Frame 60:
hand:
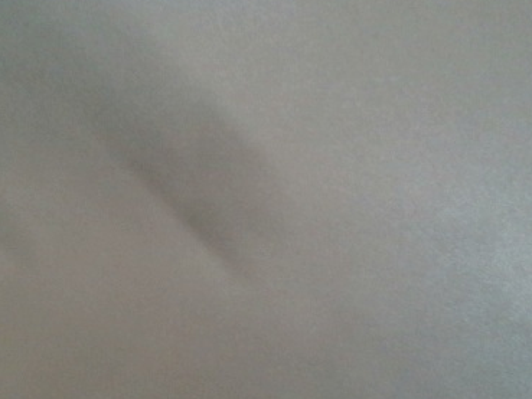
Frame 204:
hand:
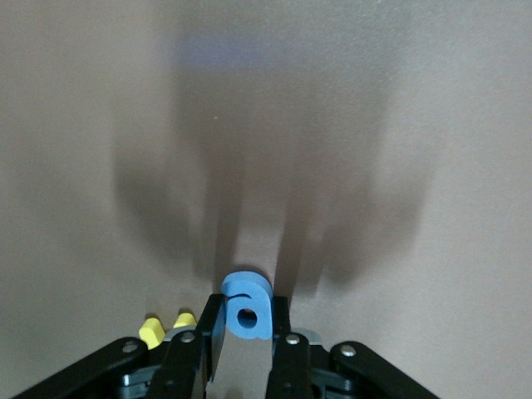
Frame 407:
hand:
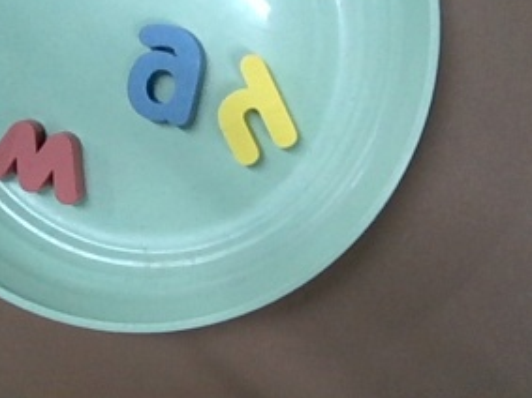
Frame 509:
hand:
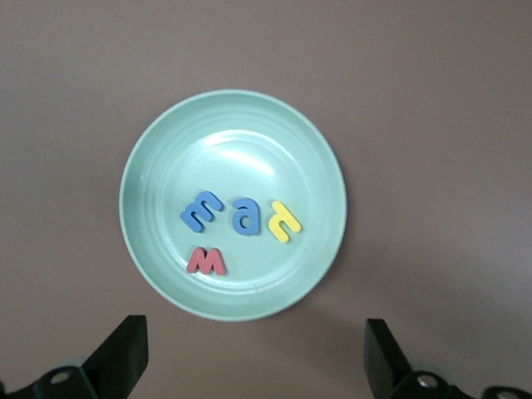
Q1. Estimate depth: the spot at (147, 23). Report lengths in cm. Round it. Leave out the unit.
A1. 36

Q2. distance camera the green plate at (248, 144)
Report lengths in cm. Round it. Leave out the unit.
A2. 34

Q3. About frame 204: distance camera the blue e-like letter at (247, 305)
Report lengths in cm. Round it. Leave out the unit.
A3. 15

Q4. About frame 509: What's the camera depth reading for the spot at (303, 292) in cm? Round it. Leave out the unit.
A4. 31

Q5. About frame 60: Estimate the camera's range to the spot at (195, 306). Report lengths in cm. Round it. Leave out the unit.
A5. 25

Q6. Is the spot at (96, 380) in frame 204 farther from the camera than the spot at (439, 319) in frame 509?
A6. Nope.

